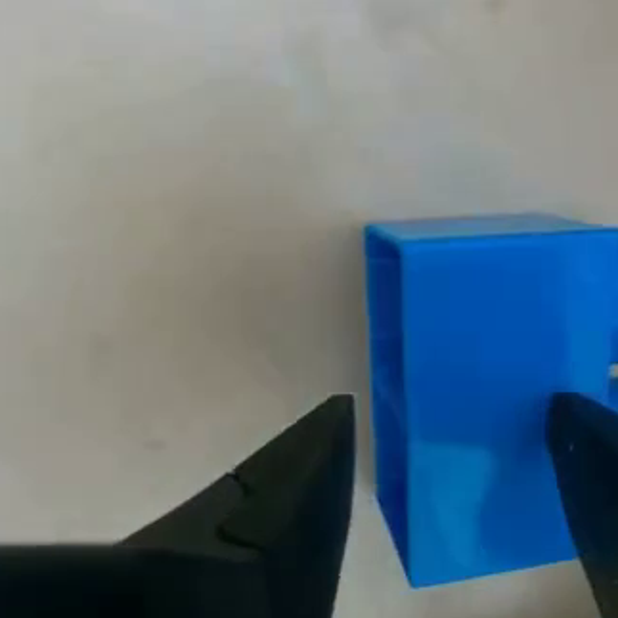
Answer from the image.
fingertip line-up move for the small blue brick (millimetres; use signs: + is right and up): 10, 23
the small blue brick distance from lens (millimetres): 98
